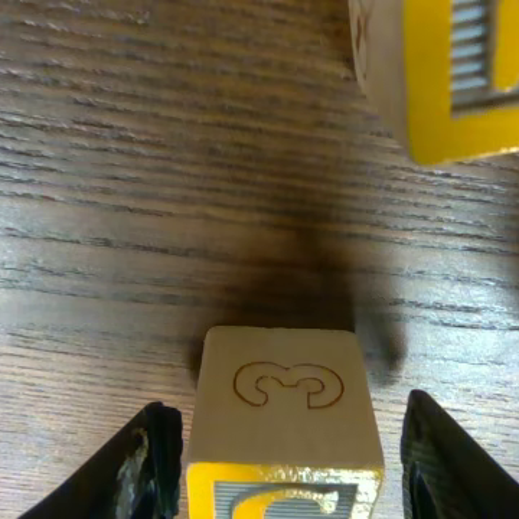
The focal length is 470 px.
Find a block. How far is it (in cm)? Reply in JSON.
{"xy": [284, 454], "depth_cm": 6.9}
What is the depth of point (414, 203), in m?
0.077
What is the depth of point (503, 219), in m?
0.079
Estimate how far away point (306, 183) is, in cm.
7.5
